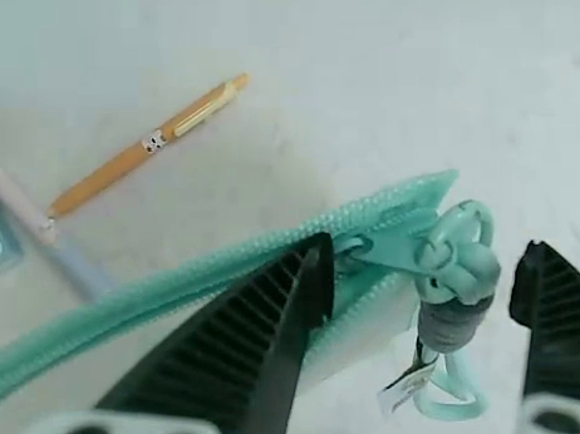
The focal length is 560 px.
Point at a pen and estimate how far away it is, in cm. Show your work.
Location: (190, 117)
Edges: (49, 214), (248, 77)
Size in pixels = √((248 - 49)² + (214 - 77)²) = 242 px
Actual size ≈ 14.5 cm
Distance = focal length × actual size / size in pixels = 560 × 14.5 / 242 = 33.6 cm
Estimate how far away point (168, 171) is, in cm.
35.0
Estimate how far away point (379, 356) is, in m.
0.32
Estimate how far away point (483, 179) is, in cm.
34.9
